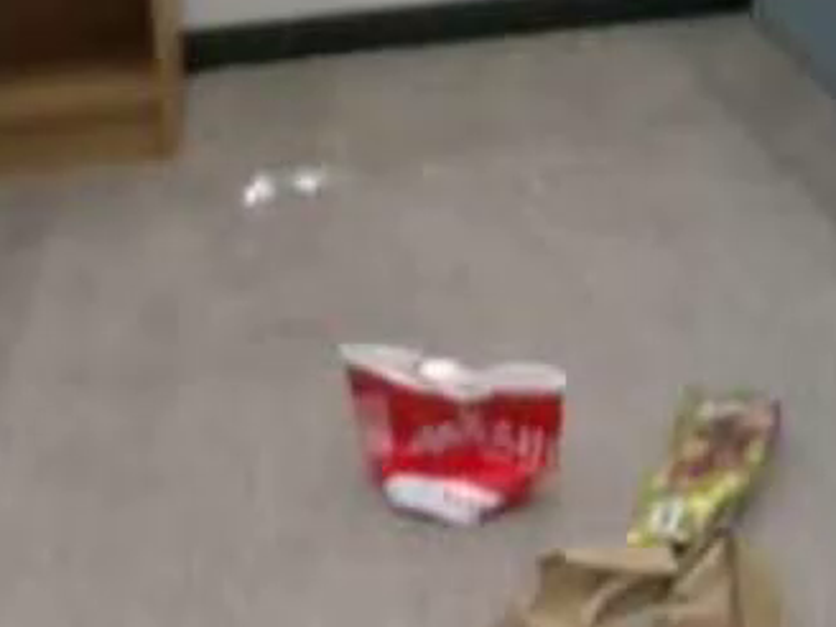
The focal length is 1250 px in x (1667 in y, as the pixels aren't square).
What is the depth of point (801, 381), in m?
0.99
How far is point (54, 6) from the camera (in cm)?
176.9
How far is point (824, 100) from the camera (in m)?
1.50
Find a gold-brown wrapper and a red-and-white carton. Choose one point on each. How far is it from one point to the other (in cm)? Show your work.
Gold-brown wrapper: pixel (709, 467), depth ≈ 87.3 cm
Red-and-white carton: pixel (457, 432), depth ≈ 88.7 cm
Offset across the image ≈ 17.7 cm
Depth offset = 88.7 − 87.3 = 1.4 cm
Total distance = √(offset across the image² + depth offset²) = √(17.7² + 1.4²) = 17.8 cm
